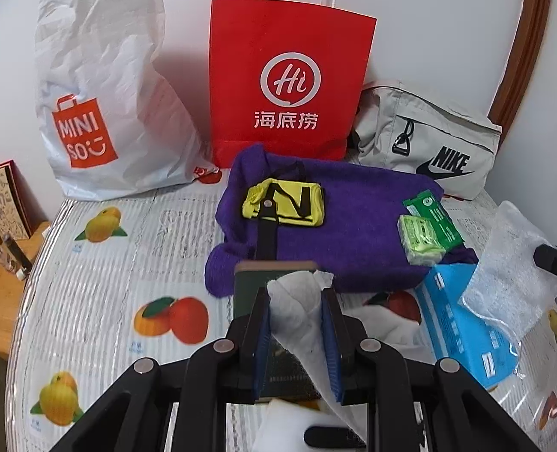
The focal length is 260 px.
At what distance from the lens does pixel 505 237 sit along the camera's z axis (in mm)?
152

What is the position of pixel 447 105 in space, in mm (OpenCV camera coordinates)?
(314, -232, 384)

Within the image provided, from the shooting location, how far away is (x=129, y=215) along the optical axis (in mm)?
335

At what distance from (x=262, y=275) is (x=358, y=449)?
17.6 cm

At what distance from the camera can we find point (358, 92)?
0.354 metres

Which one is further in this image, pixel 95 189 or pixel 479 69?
pixel 479 69

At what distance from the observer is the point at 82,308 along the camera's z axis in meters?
0.233

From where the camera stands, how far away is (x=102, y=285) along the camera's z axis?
0.259m

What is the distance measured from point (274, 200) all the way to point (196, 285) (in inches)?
5.80

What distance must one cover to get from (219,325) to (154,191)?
0.236m

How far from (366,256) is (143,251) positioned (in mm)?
284

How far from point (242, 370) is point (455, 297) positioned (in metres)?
0.257

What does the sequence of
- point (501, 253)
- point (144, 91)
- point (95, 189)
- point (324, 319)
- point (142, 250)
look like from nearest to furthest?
point (324, 319) < point (501, 253) < point (144, 91) < point (142, 250) < point (95, 189)

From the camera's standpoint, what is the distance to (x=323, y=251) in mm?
321

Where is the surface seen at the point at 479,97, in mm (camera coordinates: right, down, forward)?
(529, -349, 486)

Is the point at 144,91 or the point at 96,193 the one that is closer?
the point at 144,91

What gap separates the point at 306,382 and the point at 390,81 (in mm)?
439

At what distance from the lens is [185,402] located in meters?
0.054

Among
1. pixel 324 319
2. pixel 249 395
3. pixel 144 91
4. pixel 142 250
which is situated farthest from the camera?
pixel 142 250

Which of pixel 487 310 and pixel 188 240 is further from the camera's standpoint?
pixel 188 240

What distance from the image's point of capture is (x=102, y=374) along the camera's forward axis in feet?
0.624

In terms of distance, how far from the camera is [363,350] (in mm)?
74

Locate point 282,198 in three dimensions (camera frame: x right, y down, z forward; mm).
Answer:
(6, -38, 359)
